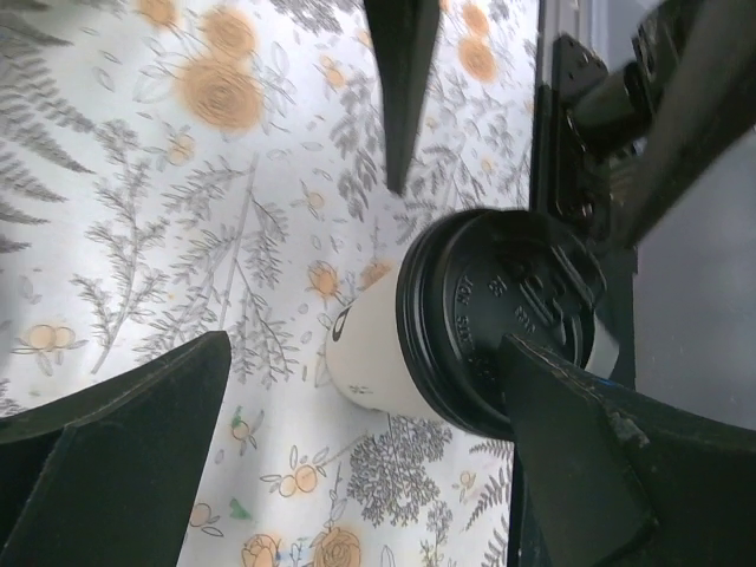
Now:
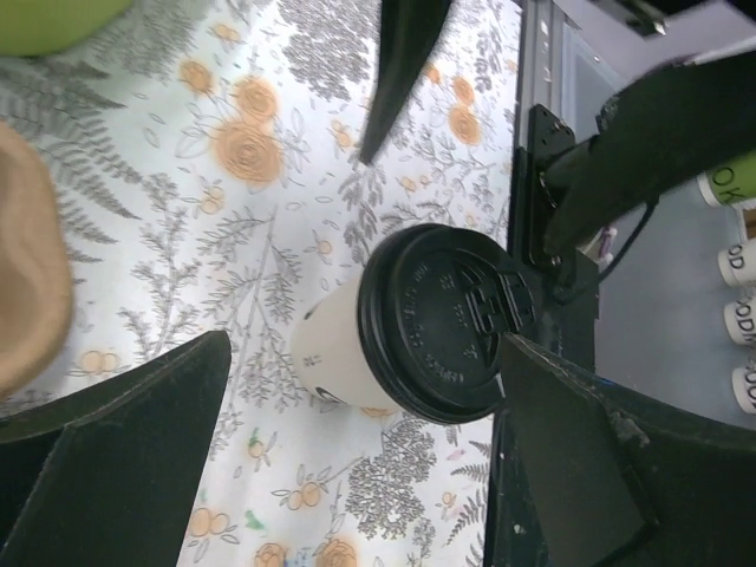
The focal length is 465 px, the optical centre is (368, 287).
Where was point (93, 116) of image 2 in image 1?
[32, 55]
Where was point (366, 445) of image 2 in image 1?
[370, 422]
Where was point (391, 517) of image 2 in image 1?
[401, 502]
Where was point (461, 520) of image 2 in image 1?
[482, 501]
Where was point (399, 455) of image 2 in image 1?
[409, 432]
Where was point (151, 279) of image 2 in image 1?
[110, 241]
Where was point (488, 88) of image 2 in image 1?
[505, 16]
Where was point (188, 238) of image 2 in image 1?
[152, 193]
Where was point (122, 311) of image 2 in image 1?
[75, 278]
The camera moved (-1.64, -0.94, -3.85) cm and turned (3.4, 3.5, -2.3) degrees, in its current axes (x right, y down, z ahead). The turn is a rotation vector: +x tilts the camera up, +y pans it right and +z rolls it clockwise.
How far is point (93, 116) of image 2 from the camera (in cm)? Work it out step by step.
Match in image 1: (32, 55)
Lens distortion: small
Without the rotation = (32, 55) rotated by (-3.4, -3.5, 2.3) degrees = (7, 65)
Shift in x = 7 - 93 = -86 px
Pixels from centre = 7 - 368 = -361 px
Depth = (focal length * move right - pixels from centre * move ahead) / shift = (465 * (-1.64) - (-361) * (-3.85)) / (-86) = (-762.6 - 1389.85) / (-86) = -2152.45 / (-86) = 25.0 cm
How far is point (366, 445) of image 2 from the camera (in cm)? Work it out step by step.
Match in image 1: (370, 422)
Lens distortion: small
Without the rotation = (370, 422) rotated by (-3.4, -3.5, 2.3) degrees = (335, 452)
Shift in x = 335 - 366 = -31 px
Pixels from centre = 335 - 368 = -33 px
Depth = (focal length * move right - pixels from centre * move ahead) / shift = (465 * (-1.64) - (-33) * (-3.85)) / (-31) = (-762.6 - 127.05) / (-31) = -889.65 / (-31) = 28.7 cm
